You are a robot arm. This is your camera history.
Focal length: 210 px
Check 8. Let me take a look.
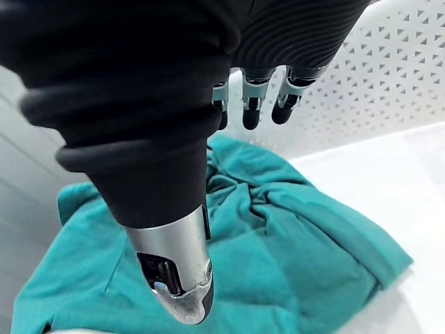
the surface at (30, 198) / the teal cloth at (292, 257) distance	38.6 cm
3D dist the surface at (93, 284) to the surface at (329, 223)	20.7 cm
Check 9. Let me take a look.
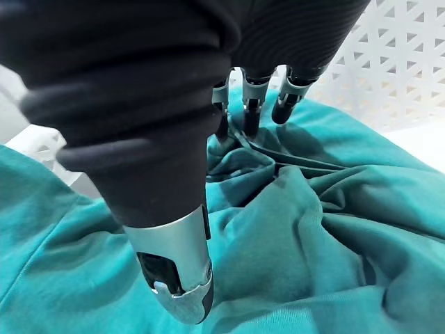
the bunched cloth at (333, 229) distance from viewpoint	11.4 cm
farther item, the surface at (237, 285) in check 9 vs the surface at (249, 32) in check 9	The surface at (237, 285) in check 9
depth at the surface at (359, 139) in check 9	15.2 cm
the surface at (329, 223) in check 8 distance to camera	18.1 cm
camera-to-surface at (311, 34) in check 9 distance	6.5 cm
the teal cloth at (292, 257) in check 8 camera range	18.0 cm
